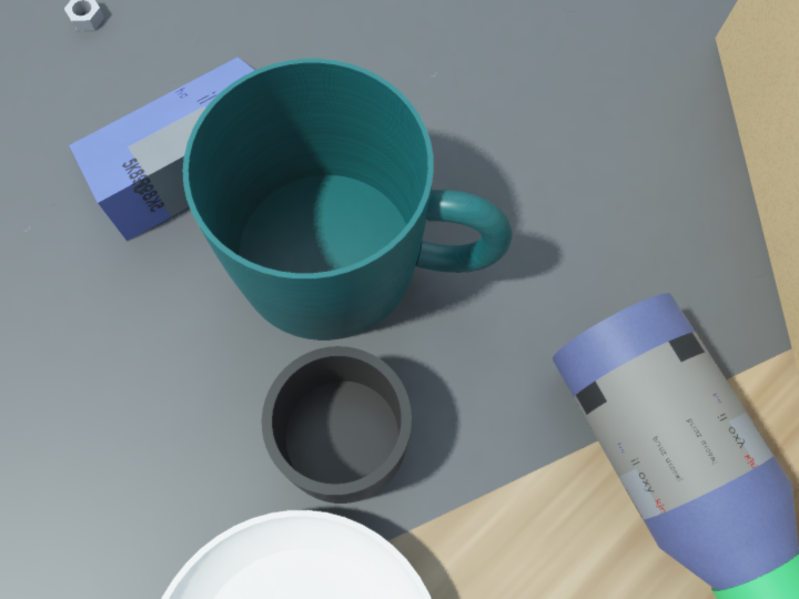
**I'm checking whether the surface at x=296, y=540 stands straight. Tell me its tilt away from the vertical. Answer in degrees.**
44 deg

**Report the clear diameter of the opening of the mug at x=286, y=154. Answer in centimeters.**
7.2 cm

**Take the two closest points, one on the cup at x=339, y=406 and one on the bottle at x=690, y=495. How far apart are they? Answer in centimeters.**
5.3 cm

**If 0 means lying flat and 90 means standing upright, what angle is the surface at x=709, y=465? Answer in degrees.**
12 deg

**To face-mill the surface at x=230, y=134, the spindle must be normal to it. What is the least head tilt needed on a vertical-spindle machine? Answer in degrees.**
88 deg

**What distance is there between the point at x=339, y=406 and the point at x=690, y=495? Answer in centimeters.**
11.9 cm

